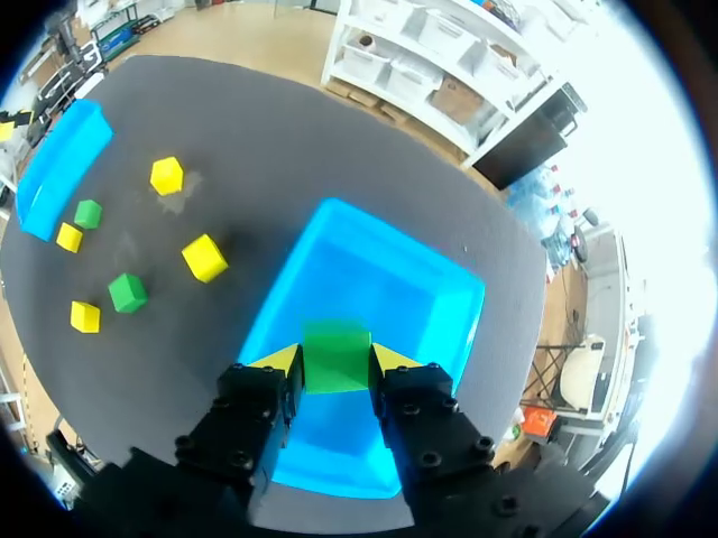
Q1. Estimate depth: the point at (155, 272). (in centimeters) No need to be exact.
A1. Somewhere near 19 centimeters.

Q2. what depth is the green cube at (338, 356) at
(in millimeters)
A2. Approximately 105 millimeters.

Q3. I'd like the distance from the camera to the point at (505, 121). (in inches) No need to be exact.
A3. About 39 inches.

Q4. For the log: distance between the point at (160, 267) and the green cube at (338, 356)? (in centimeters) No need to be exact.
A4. Just about 22 centimeters.

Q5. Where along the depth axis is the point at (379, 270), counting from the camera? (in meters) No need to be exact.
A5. 0.24 meters.

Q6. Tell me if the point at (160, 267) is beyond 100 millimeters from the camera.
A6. Yes.

